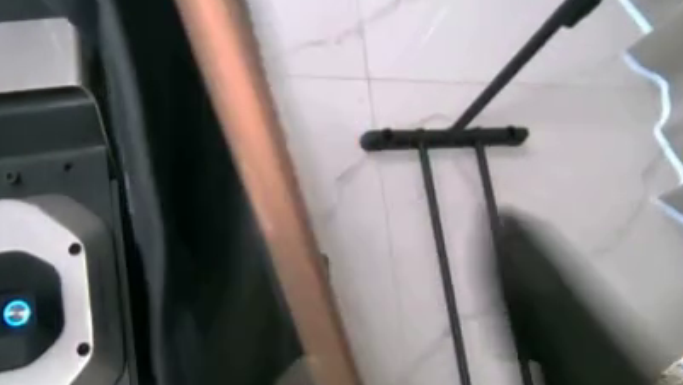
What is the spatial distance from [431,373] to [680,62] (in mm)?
1018

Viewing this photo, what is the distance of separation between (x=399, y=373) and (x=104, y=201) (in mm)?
845

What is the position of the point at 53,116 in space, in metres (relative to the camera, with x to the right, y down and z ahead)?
(-0.182, -0.048, 0.354)

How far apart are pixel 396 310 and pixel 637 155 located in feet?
2.511

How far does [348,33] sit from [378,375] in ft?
2.536

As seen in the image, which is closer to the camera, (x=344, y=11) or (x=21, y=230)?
(x=21, y=230)

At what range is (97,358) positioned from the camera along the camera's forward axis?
0.318m

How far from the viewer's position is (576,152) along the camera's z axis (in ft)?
4.400

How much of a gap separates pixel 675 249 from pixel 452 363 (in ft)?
2.150

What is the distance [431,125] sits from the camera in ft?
4.182

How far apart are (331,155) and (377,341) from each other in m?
0.405

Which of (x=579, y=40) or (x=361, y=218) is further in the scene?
(x=579, y=40)

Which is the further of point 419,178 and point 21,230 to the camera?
point 419,178

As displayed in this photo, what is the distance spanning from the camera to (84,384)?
1.028 feet

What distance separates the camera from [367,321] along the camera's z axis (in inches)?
43.17

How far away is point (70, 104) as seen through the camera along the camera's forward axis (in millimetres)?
354

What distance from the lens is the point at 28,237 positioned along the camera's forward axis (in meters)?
0.332

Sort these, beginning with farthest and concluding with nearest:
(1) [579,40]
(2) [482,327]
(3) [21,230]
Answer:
(1) [579,40], (2) [482,327], (3) [21,230]

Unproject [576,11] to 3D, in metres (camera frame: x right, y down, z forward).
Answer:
(0.350, -0.269, 0.827)

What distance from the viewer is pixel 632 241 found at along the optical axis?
50.83 inches

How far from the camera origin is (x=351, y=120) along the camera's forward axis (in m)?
1.234

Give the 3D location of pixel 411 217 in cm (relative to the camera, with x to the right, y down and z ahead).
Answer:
(15.3, 5.4, 119.0)

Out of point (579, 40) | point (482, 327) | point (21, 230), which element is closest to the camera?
point (21, 230)
